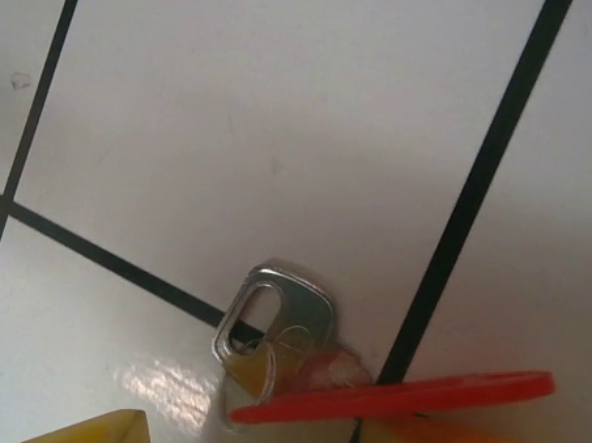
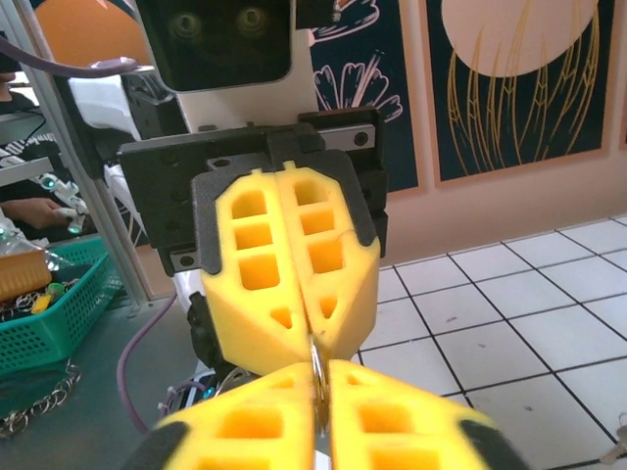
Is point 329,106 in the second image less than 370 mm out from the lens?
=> no
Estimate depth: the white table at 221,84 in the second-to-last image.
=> 106 mm
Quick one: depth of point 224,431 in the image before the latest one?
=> 101 mm
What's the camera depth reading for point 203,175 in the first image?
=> 106 mm
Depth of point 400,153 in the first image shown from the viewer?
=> 94 mm
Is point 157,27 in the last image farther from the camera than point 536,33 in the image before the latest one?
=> yes
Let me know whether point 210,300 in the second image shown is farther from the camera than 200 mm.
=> no
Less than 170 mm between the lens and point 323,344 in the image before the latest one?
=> yes
